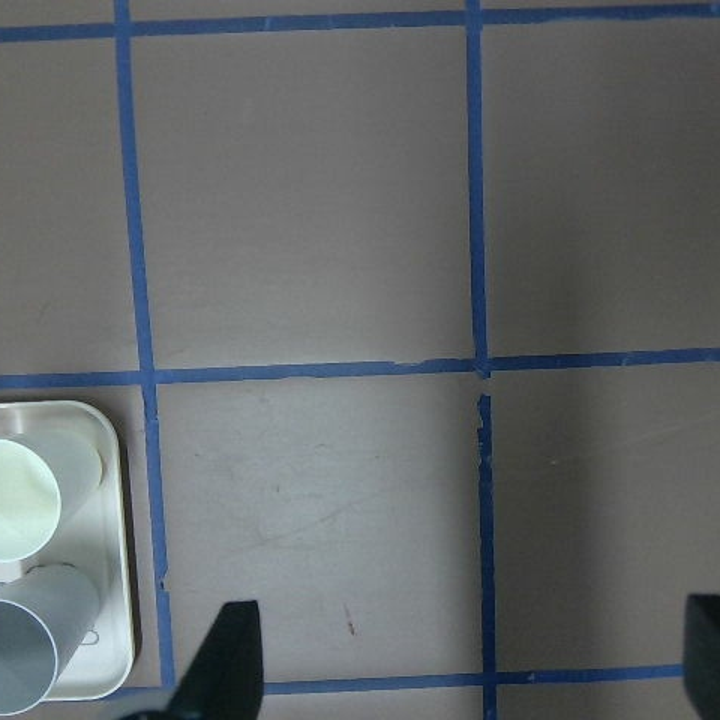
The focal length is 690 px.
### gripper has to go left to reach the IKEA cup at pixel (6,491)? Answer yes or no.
Yes.

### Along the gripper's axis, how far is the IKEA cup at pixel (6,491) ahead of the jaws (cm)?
31.1

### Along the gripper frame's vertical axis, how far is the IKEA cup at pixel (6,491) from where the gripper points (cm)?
down: 6.4

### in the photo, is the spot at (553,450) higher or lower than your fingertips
Higher.

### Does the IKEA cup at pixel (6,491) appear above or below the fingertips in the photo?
Above.

